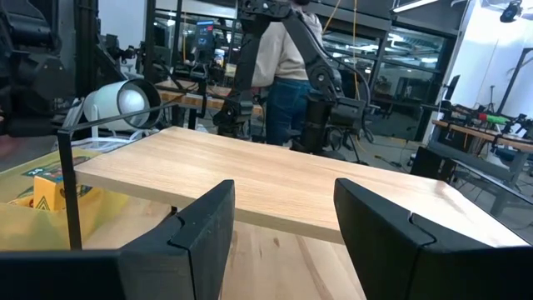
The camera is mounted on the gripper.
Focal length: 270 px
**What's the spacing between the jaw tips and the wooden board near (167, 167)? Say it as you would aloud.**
Nineteen centimetres.

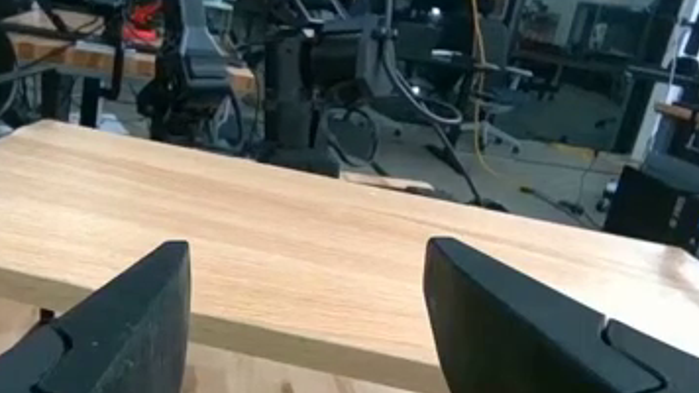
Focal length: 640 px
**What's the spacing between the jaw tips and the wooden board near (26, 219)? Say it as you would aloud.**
Nineteen centimetres.

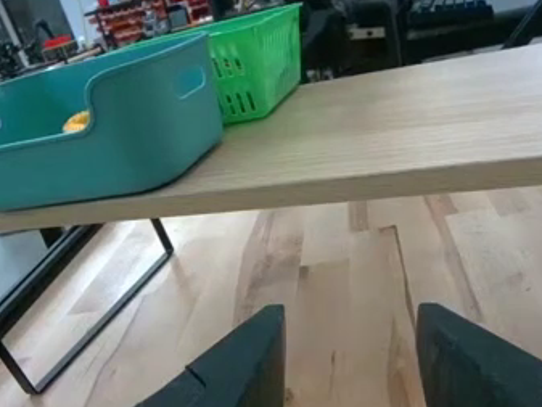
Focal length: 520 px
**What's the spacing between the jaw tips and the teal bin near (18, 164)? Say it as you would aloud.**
Twenty-five centimetres.

